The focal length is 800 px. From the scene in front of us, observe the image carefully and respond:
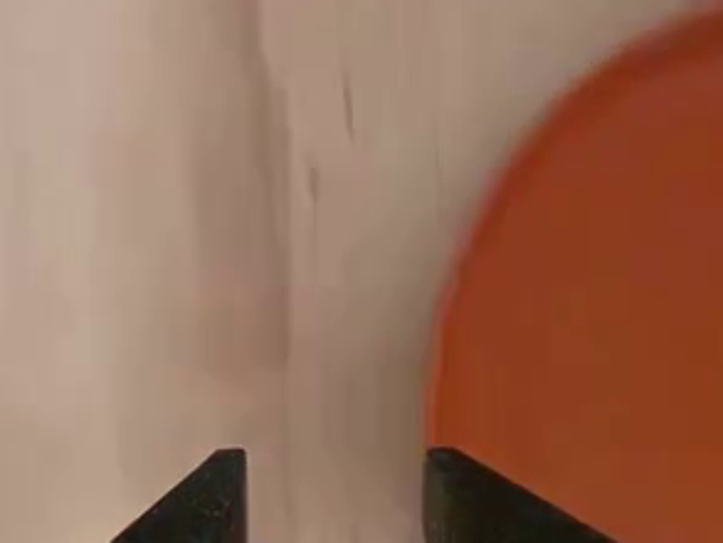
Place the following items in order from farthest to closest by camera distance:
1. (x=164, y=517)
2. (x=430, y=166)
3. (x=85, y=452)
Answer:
(x=430, y=166)
(x=85, y=452)
(x=164, y=517)

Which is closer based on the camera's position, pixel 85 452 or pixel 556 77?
pixel 85 452

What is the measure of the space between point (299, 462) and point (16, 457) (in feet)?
0.232

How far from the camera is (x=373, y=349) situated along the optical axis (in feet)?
0.678

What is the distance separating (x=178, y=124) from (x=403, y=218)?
62 millimetres

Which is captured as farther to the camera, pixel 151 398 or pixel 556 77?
pixel 556 77

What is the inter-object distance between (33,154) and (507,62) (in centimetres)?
12.4

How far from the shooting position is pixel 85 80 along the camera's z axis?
0.201 meters

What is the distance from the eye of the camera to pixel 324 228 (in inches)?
8.18

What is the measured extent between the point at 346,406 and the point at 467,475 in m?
0.111

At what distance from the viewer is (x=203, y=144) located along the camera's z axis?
205 mm

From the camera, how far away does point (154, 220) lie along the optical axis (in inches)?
7.89

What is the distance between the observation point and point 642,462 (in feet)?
0.671

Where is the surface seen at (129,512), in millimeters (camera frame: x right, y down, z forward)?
(-58, 60, 191)

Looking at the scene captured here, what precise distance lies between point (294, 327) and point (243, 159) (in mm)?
45

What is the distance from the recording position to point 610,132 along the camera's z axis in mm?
208

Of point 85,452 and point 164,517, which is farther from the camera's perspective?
point 85,452

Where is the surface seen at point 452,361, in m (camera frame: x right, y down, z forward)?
(0.022, 0.022, 0.198)

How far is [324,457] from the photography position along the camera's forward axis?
0.201 m

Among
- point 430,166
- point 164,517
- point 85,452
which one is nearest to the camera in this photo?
point 164,517

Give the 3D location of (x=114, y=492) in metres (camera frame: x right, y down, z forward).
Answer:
(-0.061, 0.055, 0.191)

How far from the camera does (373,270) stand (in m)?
0.209

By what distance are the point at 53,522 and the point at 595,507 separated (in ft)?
0.441
